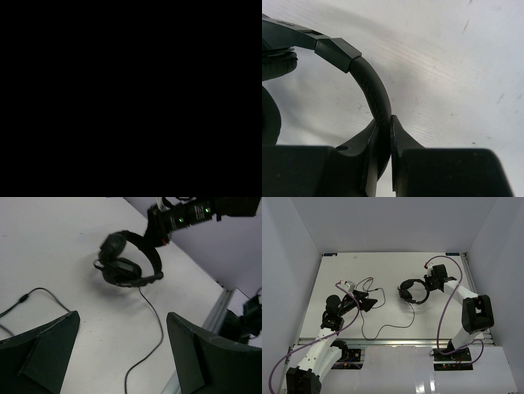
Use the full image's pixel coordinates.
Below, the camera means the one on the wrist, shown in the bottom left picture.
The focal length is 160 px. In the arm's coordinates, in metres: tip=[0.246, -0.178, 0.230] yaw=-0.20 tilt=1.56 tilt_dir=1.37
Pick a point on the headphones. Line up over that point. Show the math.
Headphones: at (123, 267)
Spot straight below the gripper: (82, 371)
Offset right in the picture ≈ 0.035 m
Offset up in the picture ≈ 0.196 m
Picture right, in the arm's axes = (cos(yaw), sin(yaw)) = (cos(-0.20), sin(-0.20)) = (0.980, -0.199)
Picture up, in the arm's axes = (-sin(yaw), cos(yaw)) = (0.199, 0.980)
Move = offset right * picture right + offset up * picture up = 0.035 * (0.980, -0.199) + 0.196 * (0.199, 0.980) = (0.073, 0.185) m
New position = tip + move = (0.246, -0.178) + (0.073, 0.185) = (0.319, 0.007) m
Length of the move = sqrt(0.073^2 + 0.185^2) = 0.199 m
Already lined up (within 0.02 m)? 0.199 >= 0.02, so no
